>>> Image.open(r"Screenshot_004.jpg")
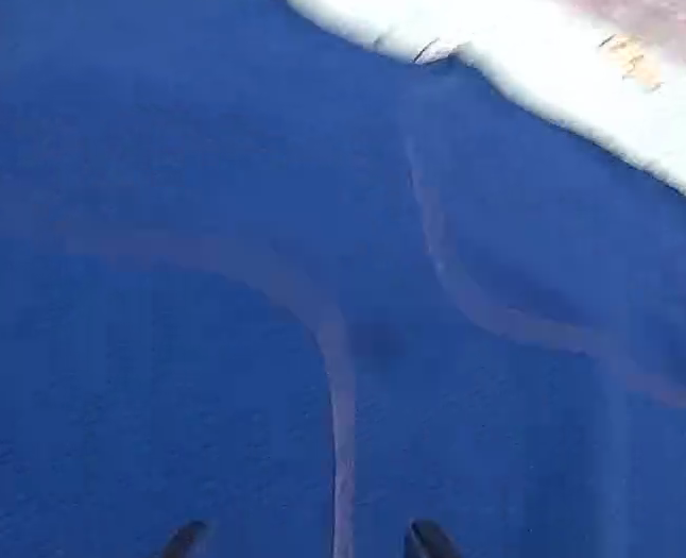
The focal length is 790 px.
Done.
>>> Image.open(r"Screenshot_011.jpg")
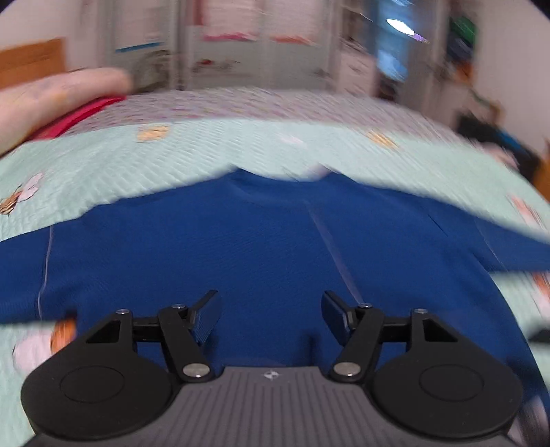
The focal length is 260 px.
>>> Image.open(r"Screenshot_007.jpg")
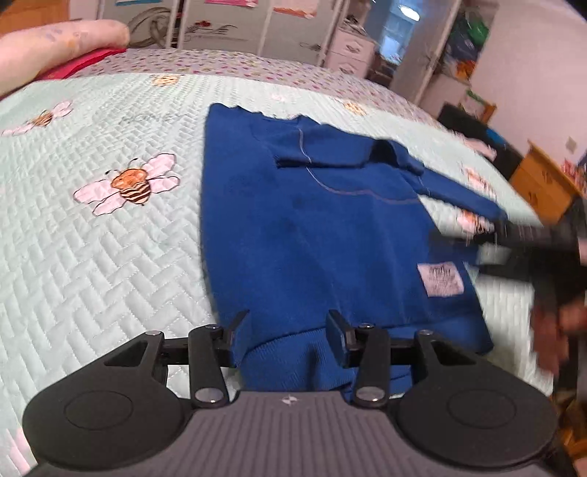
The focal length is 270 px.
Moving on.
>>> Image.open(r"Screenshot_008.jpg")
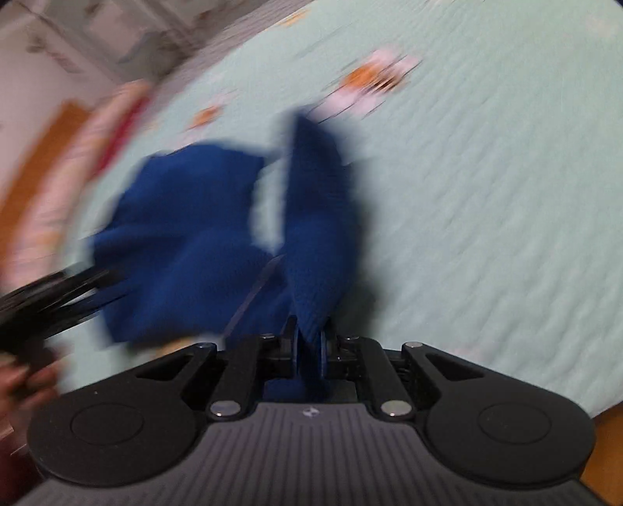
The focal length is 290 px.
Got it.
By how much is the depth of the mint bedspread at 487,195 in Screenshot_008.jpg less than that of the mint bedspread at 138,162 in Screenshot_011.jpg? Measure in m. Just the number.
0.229
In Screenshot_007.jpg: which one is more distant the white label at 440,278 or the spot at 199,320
white label at 440,278
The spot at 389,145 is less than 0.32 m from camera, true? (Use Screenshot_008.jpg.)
yes
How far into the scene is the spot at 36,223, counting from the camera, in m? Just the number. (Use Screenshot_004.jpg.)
0.284
